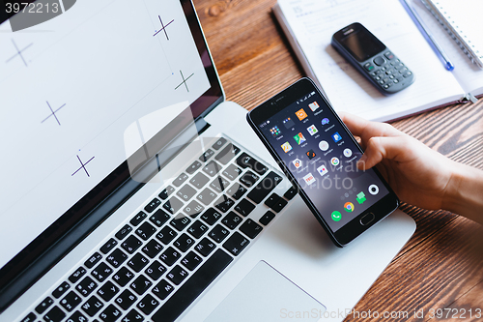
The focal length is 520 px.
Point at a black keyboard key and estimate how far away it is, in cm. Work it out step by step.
Pixel: (265, 187)
Endpoints: (251, 199), (278, 175)
Span in pixels = sqrt((278 - 251)^2 + (199 - 175)^2) = 36 px
Physical span: about 3.3 cm
Distance from the camera = focal length * physical span / span in pixels = 520 * 3.3 / 36 = 47.7 cm
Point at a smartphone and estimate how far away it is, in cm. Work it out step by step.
Pixel: (323, 161)
Endpoints: (274, 96), (369, 227)
Span in pixels = sqrt((369 - 274)^2 + (227 - 96)^2) = 162 px
Physical span: about 14.4 cm
Distance from the camera = focal length * physical span / span in pixels = 520 * 14.4 / 162 = 46.2 cm
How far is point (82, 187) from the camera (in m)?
0.448
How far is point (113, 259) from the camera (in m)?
0.449
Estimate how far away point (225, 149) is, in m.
0.493
